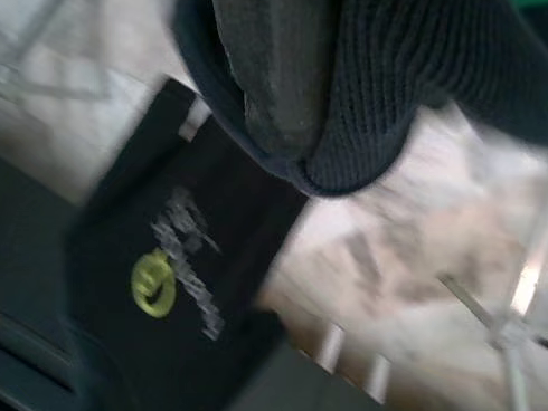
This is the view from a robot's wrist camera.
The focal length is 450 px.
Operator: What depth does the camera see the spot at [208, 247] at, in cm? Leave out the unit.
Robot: 66.1
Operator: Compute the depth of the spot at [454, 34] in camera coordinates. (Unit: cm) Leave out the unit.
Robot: 8.2
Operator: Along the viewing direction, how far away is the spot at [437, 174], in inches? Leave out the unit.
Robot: 38.7
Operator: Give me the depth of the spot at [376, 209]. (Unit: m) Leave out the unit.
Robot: 1.103
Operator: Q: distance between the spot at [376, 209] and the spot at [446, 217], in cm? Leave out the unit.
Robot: 17.0
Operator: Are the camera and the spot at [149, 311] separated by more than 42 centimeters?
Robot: yes
